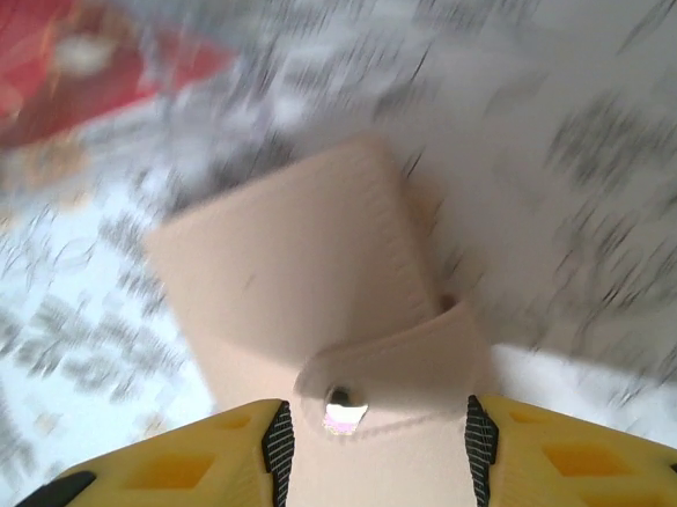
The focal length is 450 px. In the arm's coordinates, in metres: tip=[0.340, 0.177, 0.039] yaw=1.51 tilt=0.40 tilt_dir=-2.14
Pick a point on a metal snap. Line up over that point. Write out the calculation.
Metal snap: pixel (338, 408)
Going straight down, the gripper lands at: (404, 374)
Error right in the image ≈ -0.017 m
Error up in the image ≈ -0.012 m
Image right, in the arm's axes = (cos(yaw), sin(yaw)) = (cos(1.51), sin(1.51)) = (0.061, 0.998)
Image up, in the arm's axes = (-sin(yaw), cos(yaw)) = (-0.998, 0.061)
Move = error right · image right + error up · image up = -0.017 · (0.061, 0.998) + (-0.012) · (-0.998, 0.061) = (0.011, -0.018) m
New position = tip + move = (0.340, 0.177) + (0.011, -0.018) = (0.351, 0.159) m
Length of the move = √(0.011² + (-0.018)²) = 0.021 m
Lined up already (within 0.02 m)? 0.021 ≥ 0.02, so no
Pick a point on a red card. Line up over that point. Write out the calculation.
Red card: pixel (70, 72)
Going straight down, the gripper lands at: (404, 374)
Error right in the image ≈ -0.102 m
Error up in the image ≈ 0.076 m
Image right, in the arm's axes = (cos(yaw), sin(yaw)) = (cos(1.51), sin(1.51)) = (0.061, 0.998)
Image up, in the arm's axes = (-sin(yaw), cos(yaw)) = (-0.998, 0.061)
Move = error right · image right + error up · image up = -0.102 · (0.061, 0.998) + 0.076 · (-0.998, 0.061) = (-0.082, -0.097) m
New position = tip + move = (0.340, 0.177) + (-0.082, -0.097) = (0.258, 0.080) m
Length of the move = √((-0.082)² + (-0.097)²) = 0.127 m
Lined up already (within 0.02 m)? 0.127 ≥ 0.02, so no
